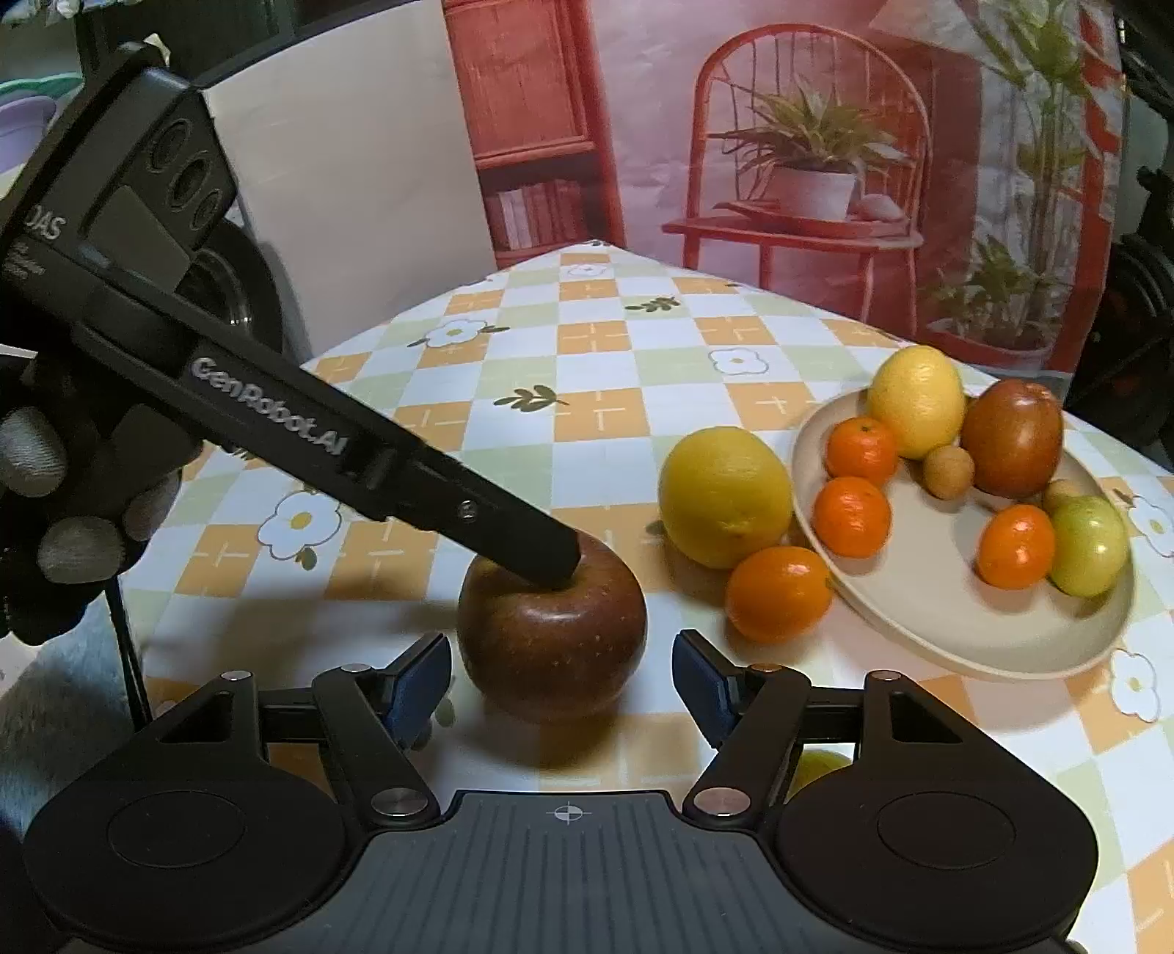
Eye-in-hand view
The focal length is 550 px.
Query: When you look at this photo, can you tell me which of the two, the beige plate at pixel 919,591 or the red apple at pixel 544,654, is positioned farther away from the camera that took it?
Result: the beige plate
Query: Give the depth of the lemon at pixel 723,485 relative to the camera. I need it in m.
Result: 0.199 m
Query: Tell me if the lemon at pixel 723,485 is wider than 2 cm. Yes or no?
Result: yes
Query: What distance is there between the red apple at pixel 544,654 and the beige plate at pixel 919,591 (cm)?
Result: 17.1 cm
